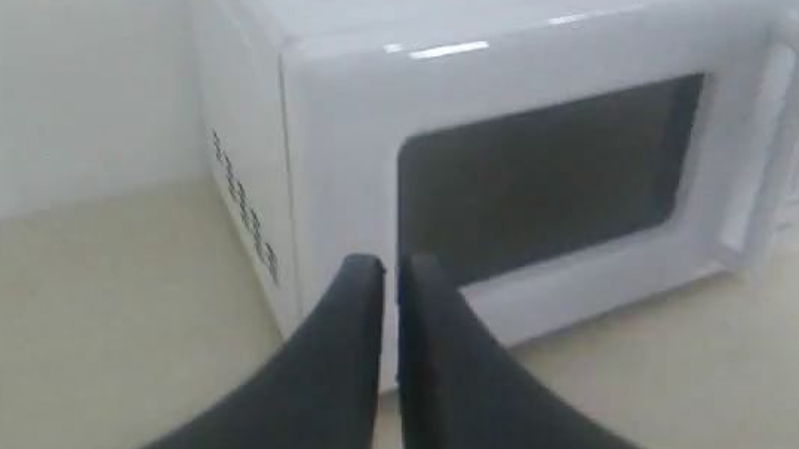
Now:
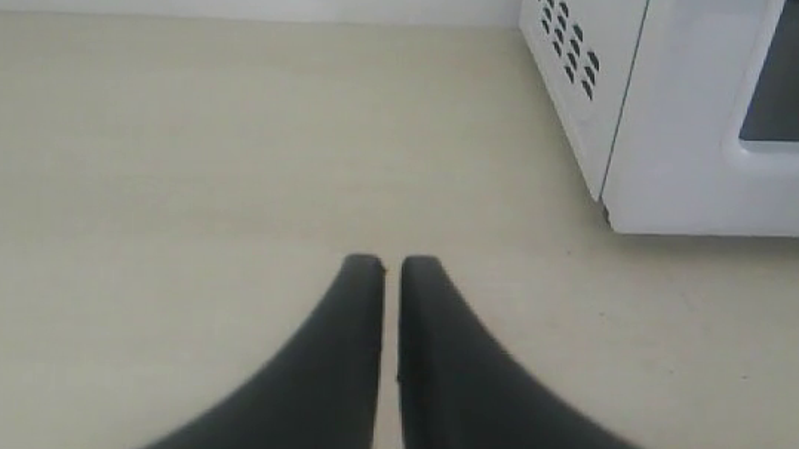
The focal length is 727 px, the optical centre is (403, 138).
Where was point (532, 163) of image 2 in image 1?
[242, 336]
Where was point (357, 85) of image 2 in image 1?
[53, 290]
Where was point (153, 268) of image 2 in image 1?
out of view
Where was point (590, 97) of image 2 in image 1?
[275, 277]
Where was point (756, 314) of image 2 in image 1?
hidden
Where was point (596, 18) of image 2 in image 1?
[264, 208]
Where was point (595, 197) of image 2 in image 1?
hidden
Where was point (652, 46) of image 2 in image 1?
[305, 259]
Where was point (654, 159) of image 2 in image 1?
hidden
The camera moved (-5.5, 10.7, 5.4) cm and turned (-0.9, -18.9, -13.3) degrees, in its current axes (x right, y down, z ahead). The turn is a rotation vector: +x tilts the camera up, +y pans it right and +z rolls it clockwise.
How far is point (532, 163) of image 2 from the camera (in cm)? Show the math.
In image 1: (242, 336)
Lens distortion: small
With the camera's turn undone = (242, 336) rotated by (0.9, 18.9, 13.3) degrees = (444, 305)
Parallax in y = 305 − 163 = 142 px
Pixels from centre = 305 − 138 = 167 px
Depth = (focal length × move down − pixels from centre × move ahead) / parallax = (727 × 10.7 − 167 × 5.4) / 142 = (7778.9 − 901.8) / 142 = 6877.1 / 142 = 48.4 cm
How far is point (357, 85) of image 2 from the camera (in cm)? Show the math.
In image 1: (53, 290)
Lens distortion: small
With the camera's turn undone = (53, 290) rotated by (0.9, 18.9, 13.3) degrees = (294, 214)
Parallax in y = 214 − 85 = 129 px
Pixels from centre = 214 − 138 = 76 px
Depth = (focal length × move down − pixels from centre × move ahead) / parallax = (727 × 10.7 − 76 × 5.4) / 129 = (7778.9 − 410.4) / 129 = 7368.5 / 129 = 57.1 cm
